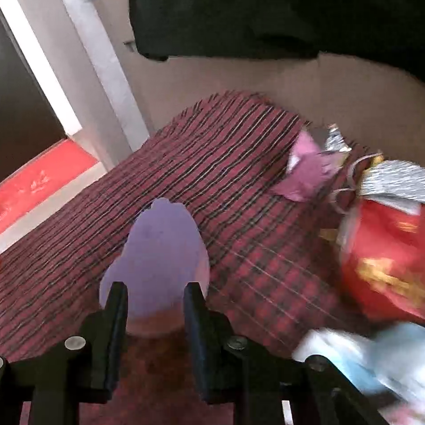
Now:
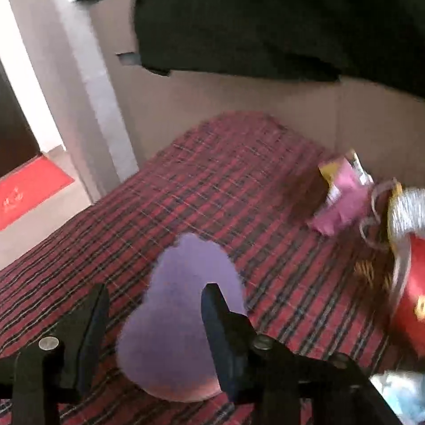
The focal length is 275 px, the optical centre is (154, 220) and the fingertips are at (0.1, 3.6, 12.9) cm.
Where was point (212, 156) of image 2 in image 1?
[201, 133]
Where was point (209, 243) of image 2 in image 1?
[178, 205]
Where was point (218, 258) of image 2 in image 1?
[181, 219]
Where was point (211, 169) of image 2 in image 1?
[199, 144]
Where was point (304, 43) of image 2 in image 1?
[282, 23]
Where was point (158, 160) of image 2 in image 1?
[155, 138]
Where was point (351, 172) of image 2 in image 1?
[308, 140]
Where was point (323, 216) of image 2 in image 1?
[288, 183]
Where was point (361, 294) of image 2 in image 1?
[322, 256]
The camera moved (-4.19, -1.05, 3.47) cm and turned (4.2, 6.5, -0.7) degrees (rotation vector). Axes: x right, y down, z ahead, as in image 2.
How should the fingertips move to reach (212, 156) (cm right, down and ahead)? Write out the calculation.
Same point in image 1: (201, 133)
Lens distortion: small
With the camera's turn undone = (201, 133) rotated by (-4.2, -6.5, 0.7) degrees = (170, 156)
Disparity in x = 170 − 212 = -42 px
Pixels from centre = 170 − 154 = 16 px
Depth = (focal length × move right − pixels from centre × move ahead) ÷ disparity = (275 × (-4.19) − 16 × 3.47) ÷ (-42) = (-1152.25 − 55.52) ÷ (-42) = -1207.77 ÷ (-42) = 28.8 cm
Right of the camera ≈ 6.3 cm
Down from the camera ≈ -6.9 cm
Offset = (right, down, depth) − fingertips = (6.3, -6.9, 28.8) − (0.1, 3.6, 12.9) = (6.2, -10.5, 15.9) cm
Is that point where the fingertips would close? no
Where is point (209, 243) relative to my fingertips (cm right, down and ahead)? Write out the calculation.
Same point in image 1: (178, 205)
Lens distortion: small
With the camera's turn undone = (178, 205) rotated by (-4.2, -6.5, 0.7) degrees = (147, 225)
Disparity in x = 147 − 209 = -62 px
Pixels from centre = 147 − 154 = -7 px
Depth = (focal length × move right − pixels from centre × move ahead) ÷ disparity = (275 × (-4.19) − (-7) × 3.47) ÷ (-62) = (-1152.25 − (-24.29)) ÷ (-62) = -1127.96 ÷ (-62) = 18.2 cm
Right of the camera = (x − centre x) × depth ÷ focal length = (209 − 154) × 18.2 ÷ 275 = 3.6 cm
Down from the camera = (y − centre y) × depth ÷ focal length = (243 − 220) × 18.2 ÷ 275 = 1.5 cm
Offset = (right, down, depth) − fingertips = (3.6, 1.5, 18.2) − (0.1, 3.6, 12.9) = (3.5, -2.1, 5.3) cm
Is that point where the fingertips would close? no
